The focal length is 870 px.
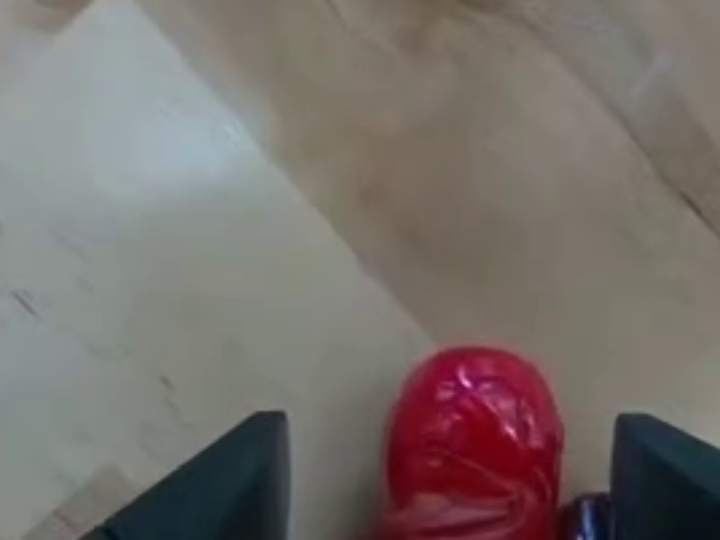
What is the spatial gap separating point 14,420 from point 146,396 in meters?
0.02

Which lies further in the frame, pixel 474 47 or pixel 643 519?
pixel 474 47

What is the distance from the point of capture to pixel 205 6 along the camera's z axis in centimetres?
11.5

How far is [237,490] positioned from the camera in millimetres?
80

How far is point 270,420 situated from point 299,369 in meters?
0.02

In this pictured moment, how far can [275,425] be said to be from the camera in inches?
3.95

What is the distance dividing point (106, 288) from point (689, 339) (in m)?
0.08

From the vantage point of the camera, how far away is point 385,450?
113 millimetres

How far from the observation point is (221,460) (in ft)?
0.29

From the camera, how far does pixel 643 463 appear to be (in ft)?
0.31

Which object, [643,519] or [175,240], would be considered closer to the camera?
[643,519]

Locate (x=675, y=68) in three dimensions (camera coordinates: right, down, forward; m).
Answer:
(0.042, -0.027, 0.115)

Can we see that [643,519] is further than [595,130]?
No

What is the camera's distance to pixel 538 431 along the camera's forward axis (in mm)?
108

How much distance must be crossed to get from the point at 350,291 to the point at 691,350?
0.161 ft

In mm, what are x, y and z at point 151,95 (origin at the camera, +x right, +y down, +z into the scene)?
(-27, -22, 115)

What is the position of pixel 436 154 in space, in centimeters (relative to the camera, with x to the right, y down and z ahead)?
(1.0, -1.5, 11.8)

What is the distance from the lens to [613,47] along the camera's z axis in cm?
11.5

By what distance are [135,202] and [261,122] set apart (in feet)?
0.06

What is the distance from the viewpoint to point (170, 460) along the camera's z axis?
122 mm

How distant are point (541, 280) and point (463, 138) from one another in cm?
2.2
